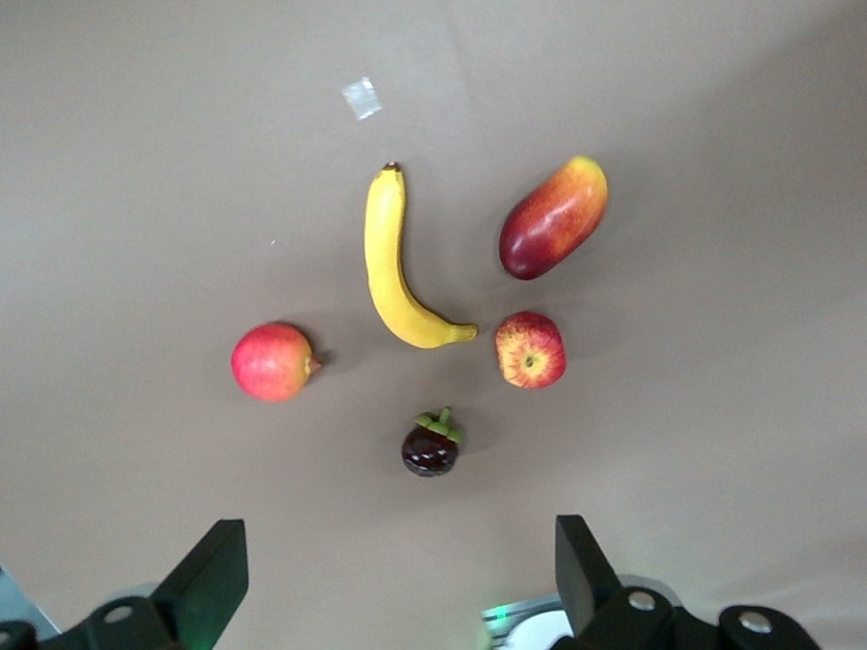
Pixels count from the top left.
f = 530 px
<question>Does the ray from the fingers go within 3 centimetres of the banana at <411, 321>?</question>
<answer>no</answer>
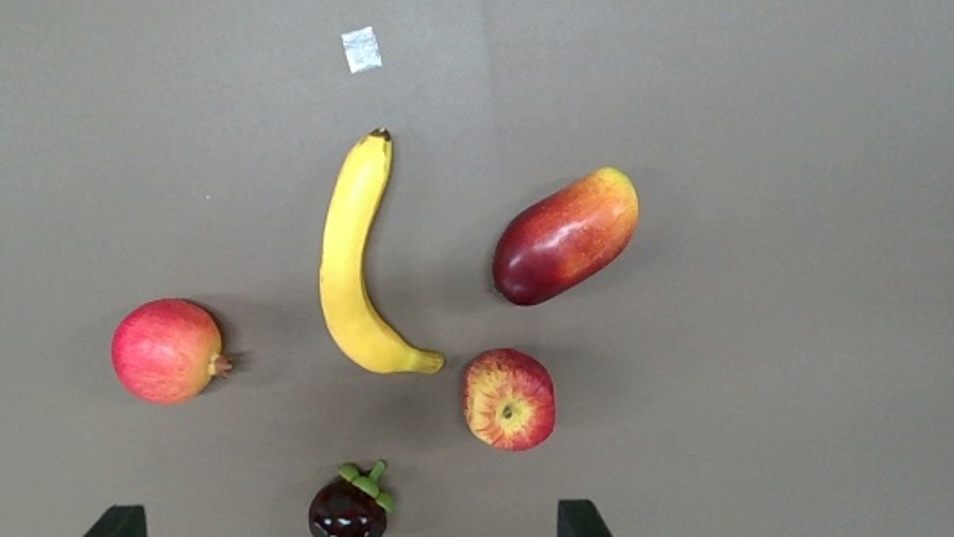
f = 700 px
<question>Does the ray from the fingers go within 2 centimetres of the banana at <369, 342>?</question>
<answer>no</answer>
